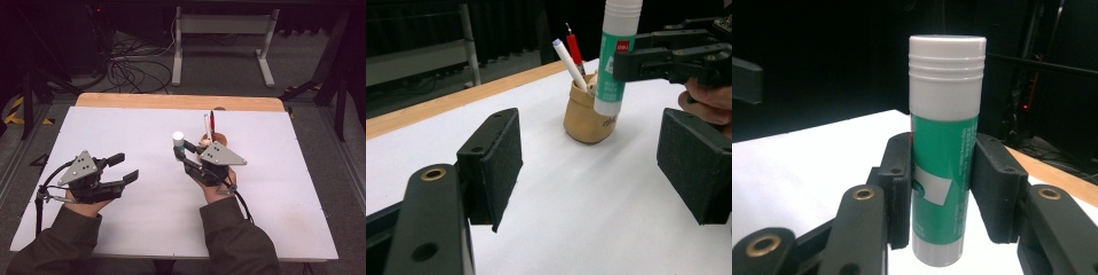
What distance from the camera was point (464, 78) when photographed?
2.247m

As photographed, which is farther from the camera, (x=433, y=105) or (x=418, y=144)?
(x=433, y=105)

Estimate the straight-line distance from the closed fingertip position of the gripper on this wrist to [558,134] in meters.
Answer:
0.274

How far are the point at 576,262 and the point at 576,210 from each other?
0.058 m

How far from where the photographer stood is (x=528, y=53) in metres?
2.822

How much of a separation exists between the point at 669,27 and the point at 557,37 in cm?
139.9

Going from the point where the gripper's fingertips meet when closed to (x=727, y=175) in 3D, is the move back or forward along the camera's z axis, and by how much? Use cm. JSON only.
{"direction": "back", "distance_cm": 3.8}

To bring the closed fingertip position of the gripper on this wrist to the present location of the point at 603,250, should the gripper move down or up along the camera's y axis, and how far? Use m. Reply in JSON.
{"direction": "down", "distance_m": 0.103}

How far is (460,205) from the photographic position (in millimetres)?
63

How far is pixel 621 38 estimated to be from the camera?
18.3 cm

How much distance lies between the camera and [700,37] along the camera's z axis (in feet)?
0.673

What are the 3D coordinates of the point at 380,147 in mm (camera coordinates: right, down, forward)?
(-231, 13, 364)

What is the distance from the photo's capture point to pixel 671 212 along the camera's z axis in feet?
0.845

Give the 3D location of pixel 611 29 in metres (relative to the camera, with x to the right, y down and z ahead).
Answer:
(0.047, -0.081, 0.183)

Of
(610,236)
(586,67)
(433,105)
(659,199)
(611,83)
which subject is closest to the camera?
(611,83)

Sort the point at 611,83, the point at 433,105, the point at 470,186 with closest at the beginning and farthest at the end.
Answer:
1. the point at 470,186
2. the point at 611,83
3. the point at 433,105

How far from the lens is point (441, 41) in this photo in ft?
6.844

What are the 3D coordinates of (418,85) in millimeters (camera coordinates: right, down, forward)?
(-1057, -423, 2119)

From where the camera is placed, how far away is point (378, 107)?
1.819 metres

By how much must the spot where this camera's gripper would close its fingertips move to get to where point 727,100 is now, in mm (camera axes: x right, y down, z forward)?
(124, -33, 78)

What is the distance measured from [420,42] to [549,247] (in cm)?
217.1

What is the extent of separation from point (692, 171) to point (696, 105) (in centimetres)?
16.8

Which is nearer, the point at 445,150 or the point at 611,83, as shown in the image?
the point at 611,83

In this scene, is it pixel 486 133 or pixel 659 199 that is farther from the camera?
pixel 659 199

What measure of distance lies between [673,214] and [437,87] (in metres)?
2.147

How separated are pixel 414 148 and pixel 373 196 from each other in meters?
0.086

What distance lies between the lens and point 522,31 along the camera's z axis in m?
2.611
